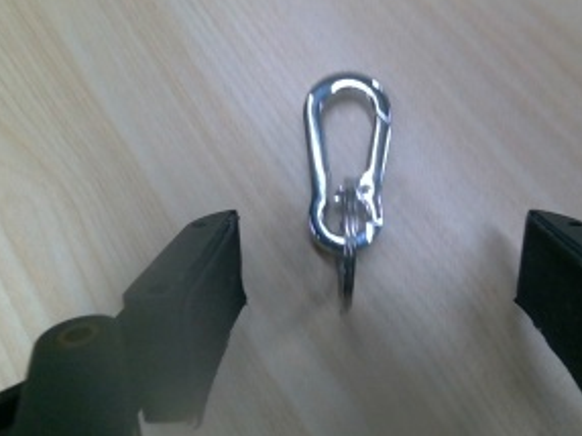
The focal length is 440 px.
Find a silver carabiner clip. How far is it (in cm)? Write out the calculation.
Location: (355, 200)
Edges: (346, 74), (346, 306)
Size in pixels = 306 - 74 = 232 px
Physical size ≈ 6.4 cm
Depth = focal length × physical size / size in pixels = 440 × 6.4 / 232 = 12.1 cm
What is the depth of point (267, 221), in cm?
11.9
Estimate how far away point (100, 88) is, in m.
0.13
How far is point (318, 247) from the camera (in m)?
0.12
